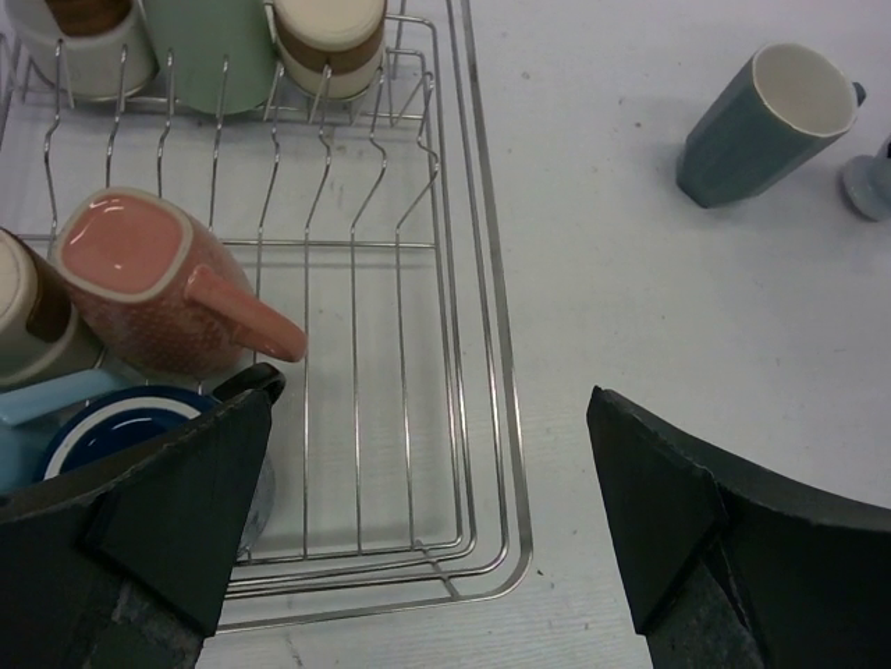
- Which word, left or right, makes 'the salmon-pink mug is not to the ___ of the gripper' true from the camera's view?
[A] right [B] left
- A
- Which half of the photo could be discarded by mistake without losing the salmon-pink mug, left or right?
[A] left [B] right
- B
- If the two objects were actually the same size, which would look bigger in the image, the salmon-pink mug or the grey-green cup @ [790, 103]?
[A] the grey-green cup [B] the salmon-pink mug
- B
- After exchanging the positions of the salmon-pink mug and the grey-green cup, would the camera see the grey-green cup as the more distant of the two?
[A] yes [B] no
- B
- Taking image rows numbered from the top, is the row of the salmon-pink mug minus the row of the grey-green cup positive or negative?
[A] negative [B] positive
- B
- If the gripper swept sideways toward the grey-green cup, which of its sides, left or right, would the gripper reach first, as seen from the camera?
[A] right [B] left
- B
